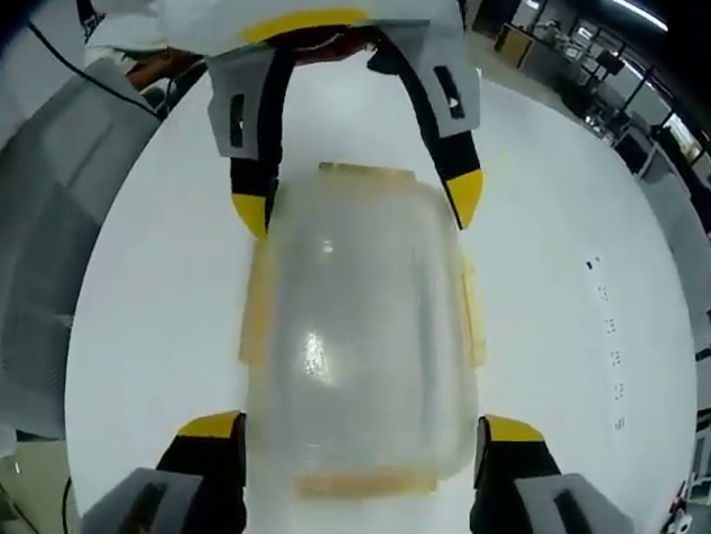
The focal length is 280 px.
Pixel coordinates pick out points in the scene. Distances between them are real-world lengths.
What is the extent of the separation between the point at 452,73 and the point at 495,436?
140 mm

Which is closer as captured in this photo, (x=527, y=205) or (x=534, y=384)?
(x=534, y=384)

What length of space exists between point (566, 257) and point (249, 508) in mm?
398

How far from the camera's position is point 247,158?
0.414 ft

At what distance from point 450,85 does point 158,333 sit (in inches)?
9.69

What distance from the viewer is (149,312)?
7.00 inches

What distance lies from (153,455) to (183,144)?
0.332 metres

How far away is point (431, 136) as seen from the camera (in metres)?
0.112

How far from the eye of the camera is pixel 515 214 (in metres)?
0.273

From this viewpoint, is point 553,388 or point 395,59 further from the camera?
point 553,388

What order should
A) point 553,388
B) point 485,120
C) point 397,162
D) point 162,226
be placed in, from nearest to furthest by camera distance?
point 553,388
point 162,226
point 397,162
point 485,120

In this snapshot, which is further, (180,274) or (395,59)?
(180,274)

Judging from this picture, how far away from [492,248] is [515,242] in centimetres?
3.8

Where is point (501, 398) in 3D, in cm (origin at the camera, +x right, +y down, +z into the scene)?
(11.8, 10.5, 18.0)

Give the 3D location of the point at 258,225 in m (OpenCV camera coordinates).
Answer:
(-0.058, -0.026, 0.158)

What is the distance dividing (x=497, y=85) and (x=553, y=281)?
1.705 ft

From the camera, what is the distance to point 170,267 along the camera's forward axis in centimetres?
19.8

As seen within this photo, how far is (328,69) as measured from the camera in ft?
1.259

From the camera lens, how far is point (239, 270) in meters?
0.205

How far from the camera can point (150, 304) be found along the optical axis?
181mm

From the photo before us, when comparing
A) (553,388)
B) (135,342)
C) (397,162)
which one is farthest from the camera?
(397,162)

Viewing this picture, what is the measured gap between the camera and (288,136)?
284 mm

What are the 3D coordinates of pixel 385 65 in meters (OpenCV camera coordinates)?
(0.051, -0.354, 0.386)
